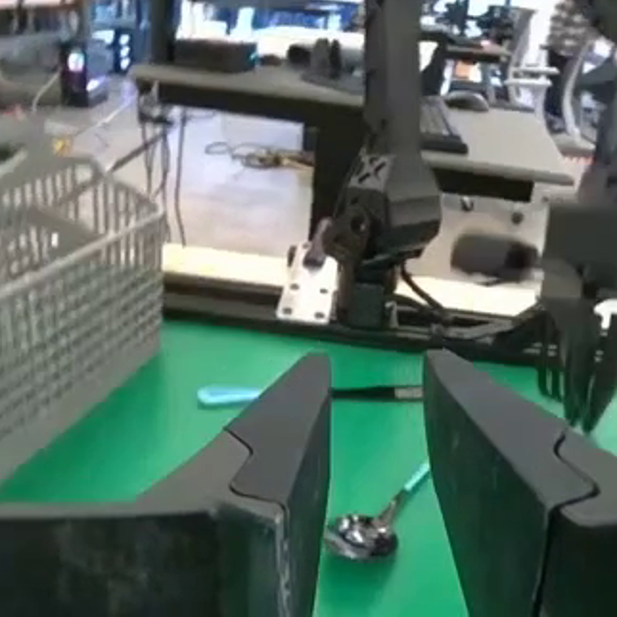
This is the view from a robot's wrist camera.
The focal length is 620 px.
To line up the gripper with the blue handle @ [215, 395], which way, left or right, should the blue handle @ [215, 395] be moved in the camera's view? right
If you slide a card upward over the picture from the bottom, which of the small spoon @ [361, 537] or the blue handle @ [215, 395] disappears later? the blue handle
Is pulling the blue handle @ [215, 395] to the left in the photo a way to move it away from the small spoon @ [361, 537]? yes
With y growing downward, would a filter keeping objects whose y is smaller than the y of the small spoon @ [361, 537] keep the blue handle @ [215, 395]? yes
